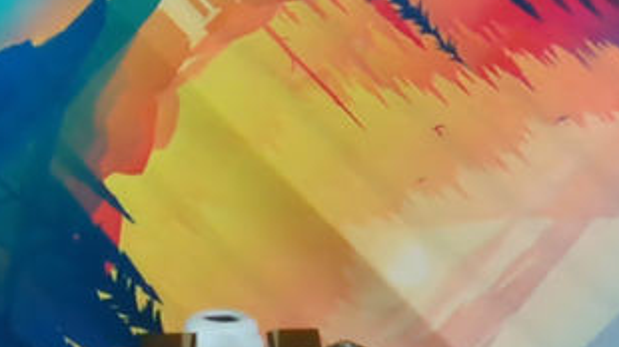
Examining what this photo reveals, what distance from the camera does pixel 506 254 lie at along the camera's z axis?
1.704 ft

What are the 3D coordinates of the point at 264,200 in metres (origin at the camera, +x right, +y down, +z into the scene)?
(-0.025, 0.015, 0.509)

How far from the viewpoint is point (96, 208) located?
1.655 ft

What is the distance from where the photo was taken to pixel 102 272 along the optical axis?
20.03 inches

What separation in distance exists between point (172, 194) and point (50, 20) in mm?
119

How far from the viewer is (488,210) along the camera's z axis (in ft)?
1.693

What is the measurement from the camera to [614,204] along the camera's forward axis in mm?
520

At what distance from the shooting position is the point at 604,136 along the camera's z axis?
20.29 inches

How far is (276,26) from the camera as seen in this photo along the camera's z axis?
0.497 meters

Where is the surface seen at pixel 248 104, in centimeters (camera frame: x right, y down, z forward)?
(-3.4, -3.8, 50.1)

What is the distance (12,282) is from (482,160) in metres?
0.273

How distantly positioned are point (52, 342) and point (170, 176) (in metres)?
0.116

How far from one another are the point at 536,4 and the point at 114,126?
0.798 feet

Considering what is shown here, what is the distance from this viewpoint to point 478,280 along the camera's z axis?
520mm

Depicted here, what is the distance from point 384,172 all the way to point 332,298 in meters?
0.077

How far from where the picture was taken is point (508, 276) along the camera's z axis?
521mm

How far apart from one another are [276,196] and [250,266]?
1.67 inches

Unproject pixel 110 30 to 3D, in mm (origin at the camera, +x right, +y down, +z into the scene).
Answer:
(-111, -79, 492)
